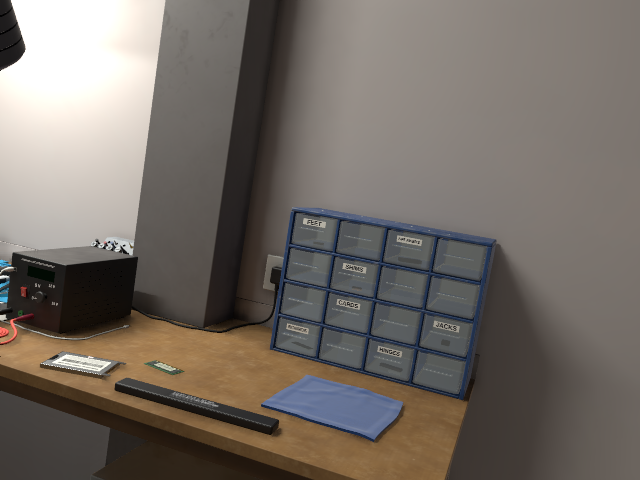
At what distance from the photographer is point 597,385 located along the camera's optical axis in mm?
1189

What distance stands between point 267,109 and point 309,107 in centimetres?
10.5

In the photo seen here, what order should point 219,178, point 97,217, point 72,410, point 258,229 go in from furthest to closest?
point 97,217, point 258,229, point 219,178, point 72,410

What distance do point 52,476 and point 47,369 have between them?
2.929 ft

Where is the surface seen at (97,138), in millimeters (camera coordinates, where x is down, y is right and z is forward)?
(-264, -580, 1553)

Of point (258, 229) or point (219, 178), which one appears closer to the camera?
point (219, 178)

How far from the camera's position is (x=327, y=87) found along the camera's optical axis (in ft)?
4.409

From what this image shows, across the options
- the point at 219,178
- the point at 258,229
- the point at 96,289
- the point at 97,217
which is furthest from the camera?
the point at 97,217

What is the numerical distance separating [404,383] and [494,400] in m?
0.238

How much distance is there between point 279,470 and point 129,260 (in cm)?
61.2

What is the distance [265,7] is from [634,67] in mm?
764

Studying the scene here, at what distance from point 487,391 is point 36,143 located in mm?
1316

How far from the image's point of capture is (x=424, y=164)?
1281mm

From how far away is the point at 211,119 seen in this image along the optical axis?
4.212ft

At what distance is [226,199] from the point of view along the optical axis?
1304 mm

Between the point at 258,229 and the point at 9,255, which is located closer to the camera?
the point at 258,229

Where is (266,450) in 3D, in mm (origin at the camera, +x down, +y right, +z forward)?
(280, -71, 793)

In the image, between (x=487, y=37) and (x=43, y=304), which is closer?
(x=43, y=304)

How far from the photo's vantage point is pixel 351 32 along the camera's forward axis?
1320mm

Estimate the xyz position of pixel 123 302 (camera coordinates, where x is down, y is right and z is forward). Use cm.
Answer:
(13.4, -42.2, 127.9)

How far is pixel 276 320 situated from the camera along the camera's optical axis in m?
1.231

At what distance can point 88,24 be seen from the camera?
1.547 meters

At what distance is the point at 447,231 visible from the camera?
1234 mm
